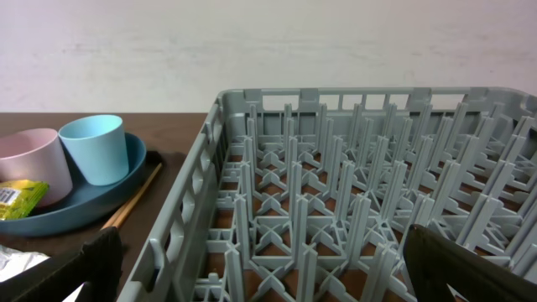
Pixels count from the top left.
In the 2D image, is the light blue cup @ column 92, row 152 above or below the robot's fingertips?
above

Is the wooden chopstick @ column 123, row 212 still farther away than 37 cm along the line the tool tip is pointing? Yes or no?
no

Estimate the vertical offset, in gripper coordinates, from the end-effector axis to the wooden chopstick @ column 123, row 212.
down: 13.8 cm

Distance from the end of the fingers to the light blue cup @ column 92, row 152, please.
33.0 cm

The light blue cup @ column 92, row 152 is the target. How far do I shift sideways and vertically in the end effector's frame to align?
left: 22.0 cm and down: 7.3 cm

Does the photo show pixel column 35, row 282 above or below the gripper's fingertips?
below

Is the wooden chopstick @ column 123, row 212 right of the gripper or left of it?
left

